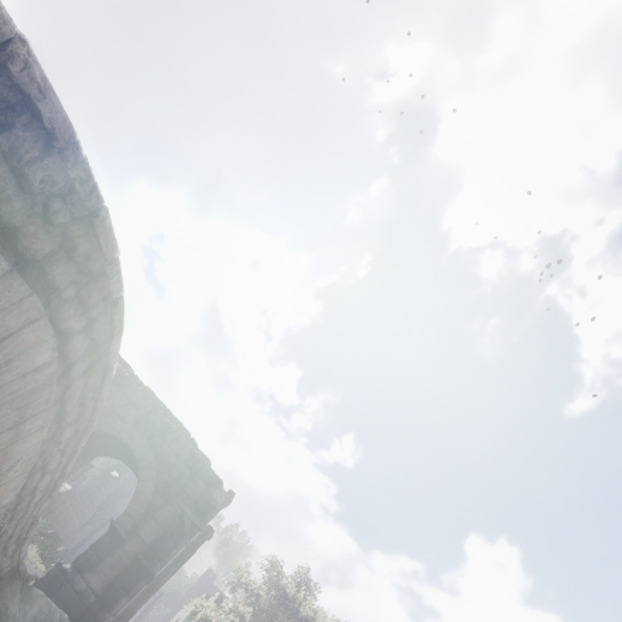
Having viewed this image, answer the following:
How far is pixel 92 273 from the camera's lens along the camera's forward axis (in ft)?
13.3

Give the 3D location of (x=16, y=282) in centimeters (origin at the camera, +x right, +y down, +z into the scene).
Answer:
(-219, -23, 337)

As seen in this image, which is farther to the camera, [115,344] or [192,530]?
[192,530]

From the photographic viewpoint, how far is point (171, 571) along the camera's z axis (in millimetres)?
13591

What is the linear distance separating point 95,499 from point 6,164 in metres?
42.0

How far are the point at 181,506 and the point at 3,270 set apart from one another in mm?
13359

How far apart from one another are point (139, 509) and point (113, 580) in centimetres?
208

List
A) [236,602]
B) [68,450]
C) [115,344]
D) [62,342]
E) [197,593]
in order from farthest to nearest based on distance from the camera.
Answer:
[197,593], [236,602], [68,450], [115,344], [62,342]

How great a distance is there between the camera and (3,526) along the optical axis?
282 inches

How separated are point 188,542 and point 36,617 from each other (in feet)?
15.8

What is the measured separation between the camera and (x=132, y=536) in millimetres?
15360

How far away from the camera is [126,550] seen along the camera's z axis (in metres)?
15.0

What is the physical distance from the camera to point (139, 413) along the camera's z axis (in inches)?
702

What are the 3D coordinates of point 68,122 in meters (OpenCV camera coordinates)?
(-1.47, -1.15, 2.70)

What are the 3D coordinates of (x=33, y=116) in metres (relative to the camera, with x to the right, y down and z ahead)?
(-1.59, -1.12, 2.55)

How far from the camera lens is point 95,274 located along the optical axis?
4.10 meters

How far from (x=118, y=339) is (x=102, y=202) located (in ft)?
7.32

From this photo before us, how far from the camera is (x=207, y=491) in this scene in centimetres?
1691

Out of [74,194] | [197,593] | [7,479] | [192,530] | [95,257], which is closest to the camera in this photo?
[74,194]

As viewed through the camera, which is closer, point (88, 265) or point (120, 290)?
point (88, 265)

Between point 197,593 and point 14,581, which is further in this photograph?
point 197,593

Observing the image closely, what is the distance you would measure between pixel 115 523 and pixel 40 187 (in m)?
15.4

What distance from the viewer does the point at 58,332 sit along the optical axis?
14.3 feet
